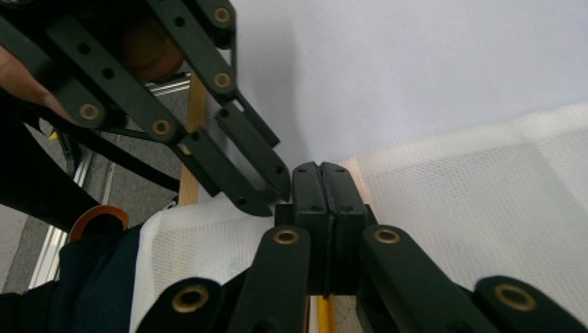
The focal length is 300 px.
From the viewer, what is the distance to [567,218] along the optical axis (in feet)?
0.33

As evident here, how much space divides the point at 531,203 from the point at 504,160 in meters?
0.02

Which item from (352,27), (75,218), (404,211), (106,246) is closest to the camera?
(404,211)

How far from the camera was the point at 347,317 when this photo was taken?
3.57 inches

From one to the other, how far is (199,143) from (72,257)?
0.18 meters

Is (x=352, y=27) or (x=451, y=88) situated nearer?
(x=451, y=88)

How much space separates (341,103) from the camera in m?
0.15

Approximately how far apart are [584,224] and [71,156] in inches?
49.10

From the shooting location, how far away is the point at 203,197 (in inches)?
5.46

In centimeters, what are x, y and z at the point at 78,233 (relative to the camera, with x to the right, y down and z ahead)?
(-20.8, 6.5, 28.9)

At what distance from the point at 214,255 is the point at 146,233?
1.38 inches

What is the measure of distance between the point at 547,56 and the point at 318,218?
0.14 meters

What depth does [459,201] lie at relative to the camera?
0.11 m

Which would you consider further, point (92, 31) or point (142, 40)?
point (142, 40)

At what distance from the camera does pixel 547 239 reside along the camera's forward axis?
0.10m

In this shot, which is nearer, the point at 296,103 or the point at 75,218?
the point at 296,103

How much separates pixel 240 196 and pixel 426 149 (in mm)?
79

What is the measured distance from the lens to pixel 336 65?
16.0cm

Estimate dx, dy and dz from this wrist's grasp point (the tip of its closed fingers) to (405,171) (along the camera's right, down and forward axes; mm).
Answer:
(37, -4, 11)

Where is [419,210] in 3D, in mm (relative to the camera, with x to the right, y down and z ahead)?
(48, 17, 114)

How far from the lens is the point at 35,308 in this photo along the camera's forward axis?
0.20 m

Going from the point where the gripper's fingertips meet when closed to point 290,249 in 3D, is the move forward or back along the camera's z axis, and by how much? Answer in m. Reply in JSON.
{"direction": "back", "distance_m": 0.053}

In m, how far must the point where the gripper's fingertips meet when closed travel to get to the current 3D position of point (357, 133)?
0.04

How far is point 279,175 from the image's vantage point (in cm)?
10.4

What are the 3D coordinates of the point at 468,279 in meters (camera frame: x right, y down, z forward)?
(0.058, 0.037, 0.099)

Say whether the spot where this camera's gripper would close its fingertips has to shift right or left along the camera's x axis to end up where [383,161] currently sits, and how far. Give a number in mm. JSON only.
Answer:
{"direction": "right", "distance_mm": 29}

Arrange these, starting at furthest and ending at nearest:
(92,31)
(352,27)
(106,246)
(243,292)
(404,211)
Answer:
(106,246) > (352,27) > (404,211) > (92,31) > (243,292)
